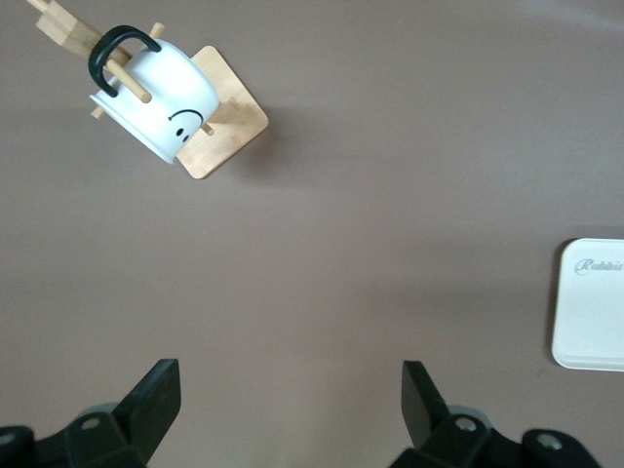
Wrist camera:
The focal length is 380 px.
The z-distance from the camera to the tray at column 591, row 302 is 24.5 inches.
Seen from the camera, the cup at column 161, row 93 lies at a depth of 13.6 inches.
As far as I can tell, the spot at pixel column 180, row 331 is 26.7 inches from the camera.
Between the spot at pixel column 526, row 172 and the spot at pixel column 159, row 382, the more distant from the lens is the spot at pixel column 526, row 172.
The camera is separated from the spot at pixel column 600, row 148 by 23.6 inches.
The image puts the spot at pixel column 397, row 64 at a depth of 23.9 inches.
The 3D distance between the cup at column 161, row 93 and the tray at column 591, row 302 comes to 27.7 inches.
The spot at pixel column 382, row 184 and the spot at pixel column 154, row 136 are 15.0 inches apart.
